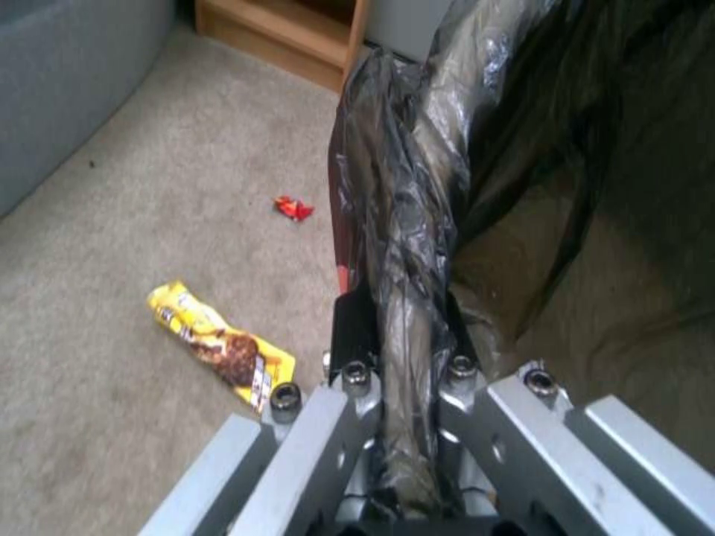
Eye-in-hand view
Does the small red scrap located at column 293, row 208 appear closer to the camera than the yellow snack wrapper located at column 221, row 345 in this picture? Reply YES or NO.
NO
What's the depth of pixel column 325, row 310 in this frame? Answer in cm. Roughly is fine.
Somewhere near 59 cm.
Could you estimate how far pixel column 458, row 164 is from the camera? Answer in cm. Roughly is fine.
About 13 cm from the camera.
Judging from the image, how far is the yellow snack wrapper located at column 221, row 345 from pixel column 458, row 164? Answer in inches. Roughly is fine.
The distance is about 17 in.
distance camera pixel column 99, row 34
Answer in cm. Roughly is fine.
I'd estimate 59 cm.
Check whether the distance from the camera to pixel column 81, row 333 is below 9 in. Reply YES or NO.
NO
